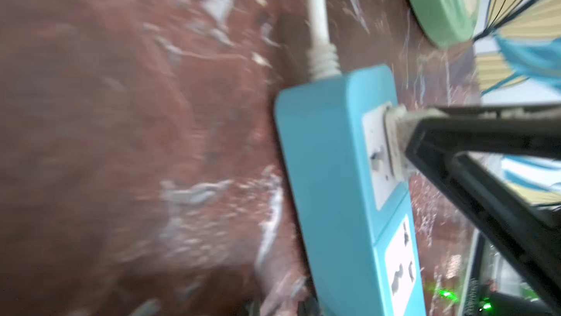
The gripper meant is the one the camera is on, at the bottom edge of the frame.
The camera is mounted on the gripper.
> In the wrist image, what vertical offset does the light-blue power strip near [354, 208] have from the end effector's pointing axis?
Up by 3.1cm
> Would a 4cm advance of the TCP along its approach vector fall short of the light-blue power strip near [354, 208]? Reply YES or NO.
NO
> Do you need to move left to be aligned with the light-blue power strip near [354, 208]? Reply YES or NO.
NO
